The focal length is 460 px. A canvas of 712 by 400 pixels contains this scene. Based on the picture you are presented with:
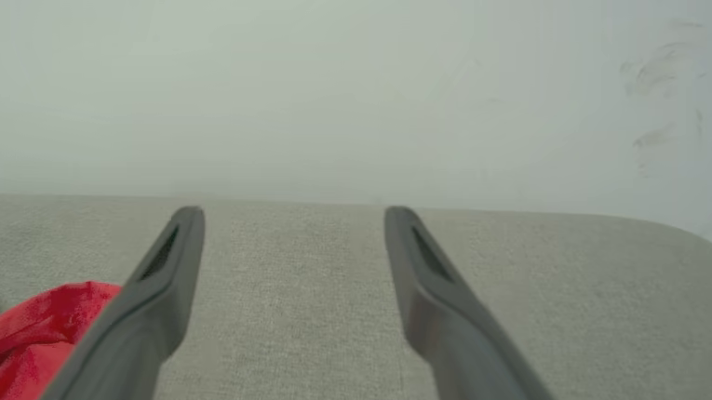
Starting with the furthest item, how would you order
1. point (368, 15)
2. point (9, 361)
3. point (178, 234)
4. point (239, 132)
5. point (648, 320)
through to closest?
1. point (239, 132)
2. point (368, 15)
3. point (648, 320)
4. point (9, 361)
5. point (178, 234)

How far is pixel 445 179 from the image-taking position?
683 millimetres

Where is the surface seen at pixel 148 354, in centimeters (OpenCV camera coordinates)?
(-3.4, 2.6, 7.1)

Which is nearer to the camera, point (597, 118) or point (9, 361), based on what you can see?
point (9, 361)

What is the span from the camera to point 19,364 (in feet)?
0.79

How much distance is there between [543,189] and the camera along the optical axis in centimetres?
68.8

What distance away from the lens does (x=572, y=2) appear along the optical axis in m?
0.57

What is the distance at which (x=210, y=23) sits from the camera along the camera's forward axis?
577 millimetres

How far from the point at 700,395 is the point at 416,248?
31.6cm

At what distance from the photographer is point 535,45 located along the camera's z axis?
23.48 inches

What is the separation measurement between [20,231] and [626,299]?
0.57 metres

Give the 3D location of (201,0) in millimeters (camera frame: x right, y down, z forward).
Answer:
(-200, -261, 563)

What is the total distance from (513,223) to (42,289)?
17.62 inches

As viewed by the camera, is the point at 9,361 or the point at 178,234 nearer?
the point at 178,234

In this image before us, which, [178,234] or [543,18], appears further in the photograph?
[543,18]

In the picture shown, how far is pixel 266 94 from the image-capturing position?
62.2cm

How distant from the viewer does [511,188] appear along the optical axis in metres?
0.69

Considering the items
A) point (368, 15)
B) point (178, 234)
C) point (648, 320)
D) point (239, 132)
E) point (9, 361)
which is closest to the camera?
point (178, 234)

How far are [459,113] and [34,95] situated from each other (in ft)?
2.06

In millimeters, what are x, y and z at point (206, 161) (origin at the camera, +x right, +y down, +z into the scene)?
(-230, -60, 672)

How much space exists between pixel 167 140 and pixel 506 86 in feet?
1.58

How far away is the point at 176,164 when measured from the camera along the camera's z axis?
2.212 feet

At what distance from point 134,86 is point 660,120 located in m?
0.72
